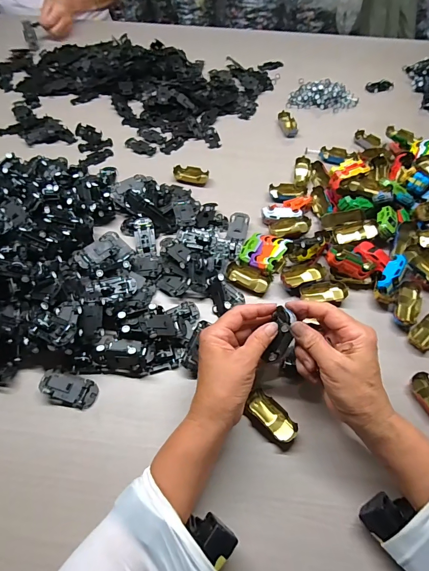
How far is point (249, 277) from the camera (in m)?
0.481
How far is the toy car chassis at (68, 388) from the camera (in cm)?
40.0
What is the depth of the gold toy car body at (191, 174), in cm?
61.3
